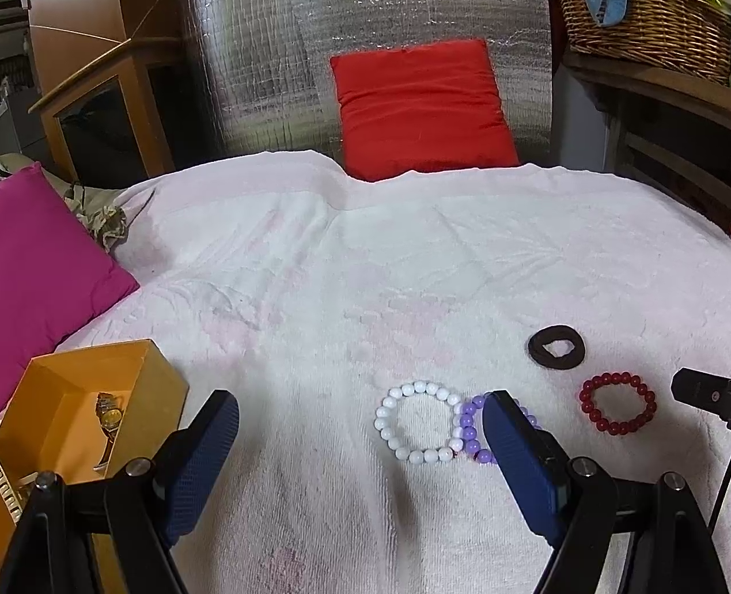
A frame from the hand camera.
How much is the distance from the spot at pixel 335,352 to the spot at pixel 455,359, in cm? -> about 9.9 cm
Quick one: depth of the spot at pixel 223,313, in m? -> about 0.357 m
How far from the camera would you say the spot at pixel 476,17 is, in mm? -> about 678 mm
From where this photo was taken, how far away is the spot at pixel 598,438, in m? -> about 0.189 m
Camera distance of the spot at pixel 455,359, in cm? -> about 26.6 cm
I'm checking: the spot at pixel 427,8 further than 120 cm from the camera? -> no
